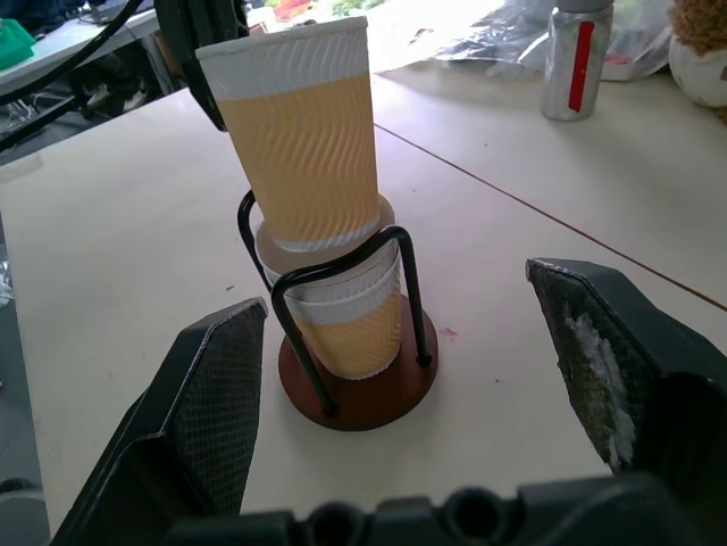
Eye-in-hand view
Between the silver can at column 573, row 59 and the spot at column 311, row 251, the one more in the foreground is the spot at column 311, row 251.
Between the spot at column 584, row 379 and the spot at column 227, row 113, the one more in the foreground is the spot at column 584, row 379.
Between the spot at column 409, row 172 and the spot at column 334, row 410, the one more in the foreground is the spot at column 334, row 410.
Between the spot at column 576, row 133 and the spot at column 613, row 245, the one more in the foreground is the spot at column 613, row 245.
